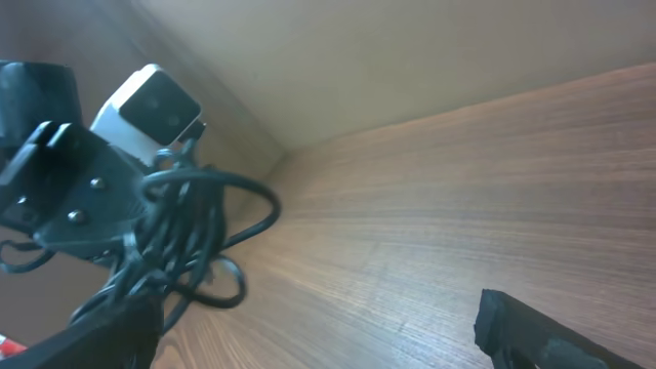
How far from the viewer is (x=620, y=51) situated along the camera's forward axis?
391 millimetres

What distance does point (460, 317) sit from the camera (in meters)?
0.31

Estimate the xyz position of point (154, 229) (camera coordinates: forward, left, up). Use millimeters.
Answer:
(167, 86, -23)

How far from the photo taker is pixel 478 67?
50.9cm

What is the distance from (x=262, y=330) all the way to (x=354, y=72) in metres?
0.49

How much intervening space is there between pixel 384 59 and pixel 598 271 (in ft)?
1.49

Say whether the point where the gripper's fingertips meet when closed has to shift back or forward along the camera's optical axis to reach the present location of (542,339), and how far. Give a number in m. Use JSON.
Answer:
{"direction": "back", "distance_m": 0.026}

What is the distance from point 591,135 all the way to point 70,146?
463 mm

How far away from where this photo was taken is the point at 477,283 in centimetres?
32.5

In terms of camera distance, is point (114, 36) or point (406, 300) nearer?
point (406, 300)

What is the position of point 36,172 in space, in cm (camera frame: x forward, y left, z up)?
(18.2, 15.9, 0.6)

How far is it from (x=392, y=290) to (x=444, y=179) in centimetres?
17.6

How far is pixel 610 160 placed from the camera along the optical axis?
1.049 feet

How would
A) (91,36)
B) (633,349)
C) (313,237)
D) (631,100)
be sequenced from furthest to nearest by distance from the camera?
(91,36), (313,237), (631,100), (633,349)

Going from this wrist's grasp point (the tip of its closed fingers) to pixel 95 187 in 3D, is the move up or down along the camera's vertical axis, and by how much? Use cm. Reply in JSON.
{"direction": "up", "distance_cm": 3.3}

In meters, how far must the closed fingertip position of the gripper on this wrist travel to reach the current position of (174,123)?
0.19

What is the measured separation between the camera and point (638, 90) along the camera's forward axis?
1.166 ft

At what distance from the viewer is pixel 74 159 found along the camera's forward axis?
7.38 inches

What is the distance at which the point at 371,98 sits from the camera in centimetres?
68.6

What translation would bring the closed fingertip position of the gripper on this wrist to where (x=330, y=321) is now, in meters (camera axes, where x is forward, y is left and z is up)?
(0.329, -0.008, -0.141)

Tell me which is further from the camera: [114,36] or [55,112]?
[114,36]

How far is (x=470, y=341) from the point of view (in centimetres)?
29.1

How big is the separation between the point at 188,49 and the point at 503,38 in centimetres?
79.4

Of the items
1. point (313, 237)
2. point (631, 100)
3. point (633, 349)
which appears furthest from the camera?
point (313, 237)

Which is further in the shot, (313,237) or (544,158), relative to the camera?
(313,237)

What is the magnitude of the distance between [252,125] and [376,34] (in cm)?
55.7

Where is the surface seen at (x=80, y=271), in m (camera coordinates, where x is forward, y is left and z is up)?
(0.770, 0.572, -0.205)
